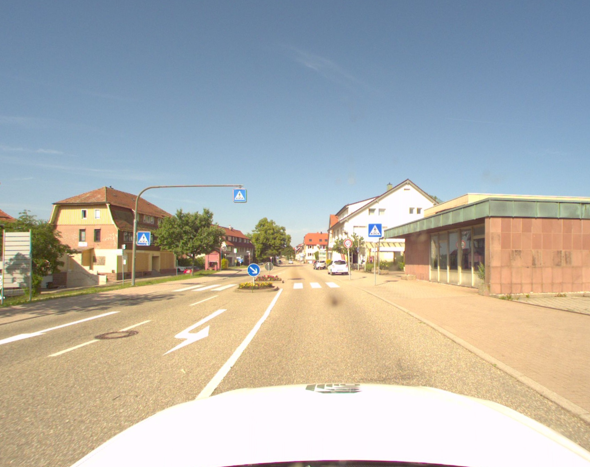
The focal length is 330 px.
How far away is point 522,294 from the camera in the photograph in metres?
10.9

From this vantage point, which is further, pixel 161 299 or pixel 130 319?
pixel 161 299

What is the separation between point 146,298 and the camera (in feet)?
49.0

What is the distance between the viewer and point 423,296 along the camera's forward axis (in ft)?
39.2

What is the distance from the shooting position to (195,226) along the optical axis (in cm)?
3018

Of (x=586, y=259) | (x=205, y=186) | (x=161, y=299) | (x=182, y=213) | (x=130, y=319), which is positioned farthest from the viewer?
(x=182, y=213)

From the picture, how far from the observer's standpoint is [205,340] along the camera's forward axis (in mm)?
6375

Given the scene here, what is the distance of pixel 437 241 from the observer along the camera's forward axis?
59.1ft

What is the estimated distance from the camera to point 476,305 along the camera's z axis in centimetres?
939

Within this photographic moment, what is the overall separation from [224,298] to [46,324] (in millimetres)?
5885

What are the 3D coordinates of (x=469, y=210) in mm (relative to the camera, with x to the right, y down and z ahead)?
(6931, -876, 12596)

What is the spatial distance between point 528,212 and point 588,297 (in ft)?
11.3

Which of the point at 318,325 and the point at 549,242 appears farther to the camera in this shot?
the point at 549,242

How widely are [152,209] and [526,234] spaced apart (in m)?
59.8

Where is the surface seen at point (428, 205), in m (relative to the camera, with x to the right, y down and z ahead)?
(19.61, -3.94, 47.07)

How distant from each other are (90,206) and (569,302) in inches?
2218

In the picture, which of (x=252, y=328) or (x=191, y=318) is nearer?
(x=252, y=328)

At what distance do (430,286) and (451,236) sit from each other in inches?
132

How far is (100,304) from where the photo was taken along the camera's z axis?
1296 cm

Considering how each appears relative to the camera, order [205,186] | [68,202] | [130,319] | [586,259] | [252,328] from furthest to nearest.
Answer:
[68,202], [205,186], [586,259], [130,319], [252,328]

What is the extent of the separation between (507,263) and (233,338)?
398 inches

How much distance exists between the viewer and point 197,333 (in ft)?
23.1

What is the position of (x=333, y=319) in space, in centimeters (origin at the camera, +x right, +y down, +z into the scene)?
(101, 214, 825)
